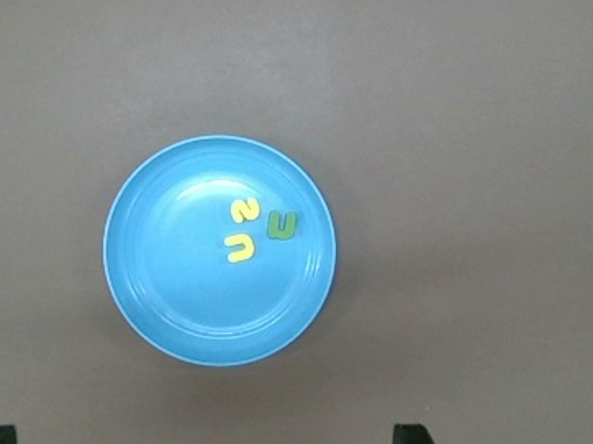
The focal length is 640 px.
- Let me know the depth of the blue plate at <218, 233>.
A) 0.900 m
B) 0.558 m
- B
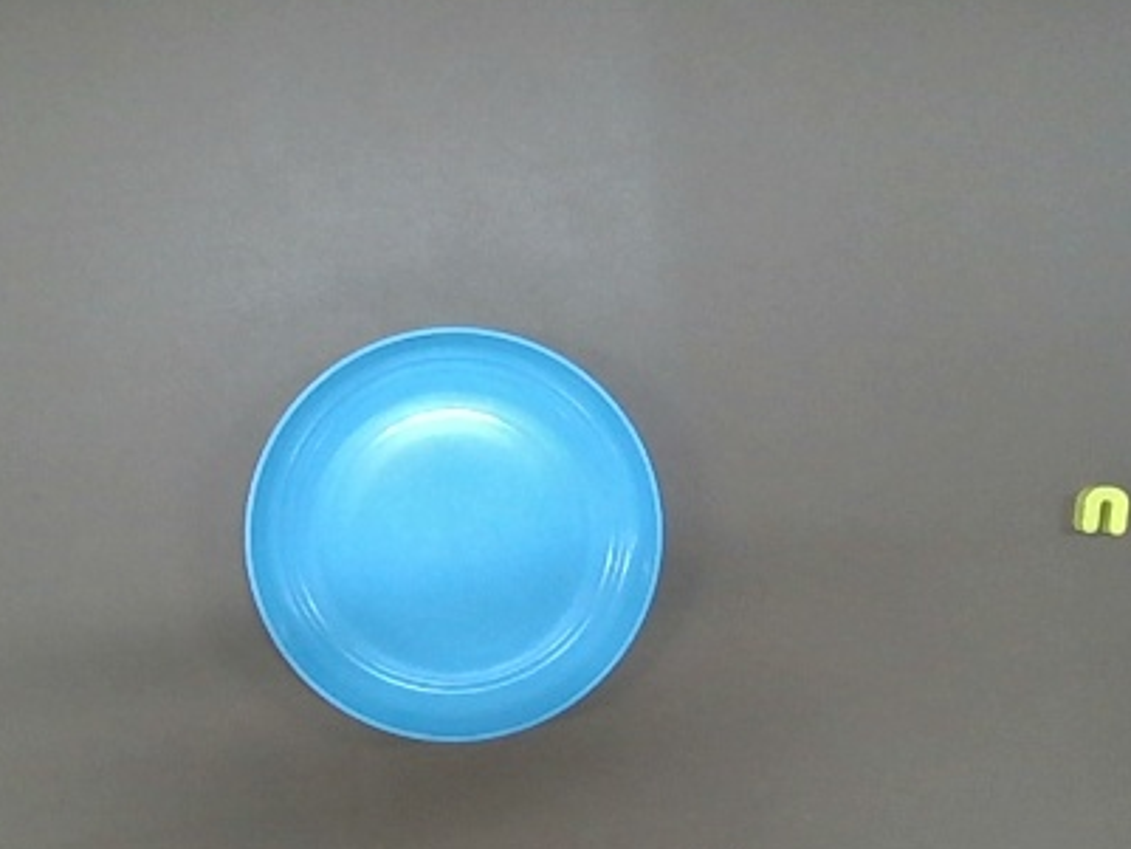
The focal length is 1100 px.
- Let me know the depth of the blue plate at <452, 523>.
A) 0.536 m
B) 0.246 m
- A
